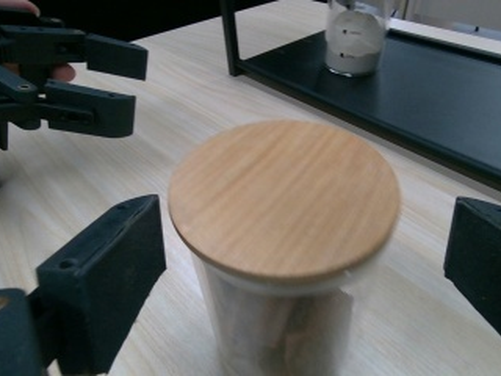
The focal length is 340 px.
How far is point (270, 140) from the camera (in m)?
0.12
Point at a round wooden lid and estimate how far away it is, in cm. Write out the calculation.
Position in the image: (285, 191)
Opposite edges: (169, 202), (398, 202)
Apparent size = 398 - 169 = 229 px
Physical size ~ 6.4 cm
Distance = focal length * physical size / apparent size = 340 * 6.4 / 229 = 9.5 cm
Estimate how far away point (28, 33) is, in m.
0.21
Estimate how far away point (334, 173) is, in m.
0.10
